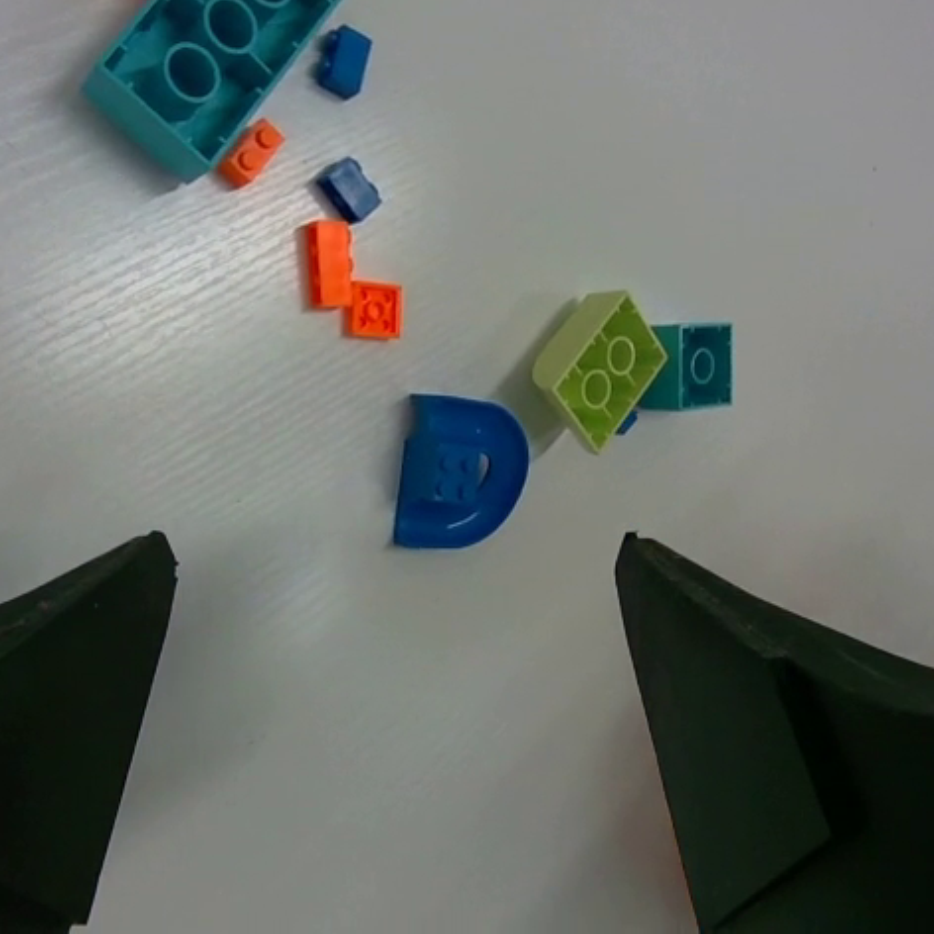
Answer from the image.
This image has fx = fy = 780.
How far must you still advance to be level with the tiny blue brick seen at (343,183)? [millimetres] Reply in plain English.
Moving straight along its axis, the tool tip reaches the level of the tiny blue brick seen at (343,183) after 118 mm.

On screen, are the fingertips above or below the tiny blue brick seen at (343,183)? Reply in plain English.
The fingertips appear below the tiny blue brick seen at (343,183) in the frame.

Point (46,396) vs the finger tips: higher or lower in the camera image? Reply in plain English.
Point (46,396) is higher in the camera image.

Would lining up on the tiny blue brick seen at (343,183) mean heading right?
No.

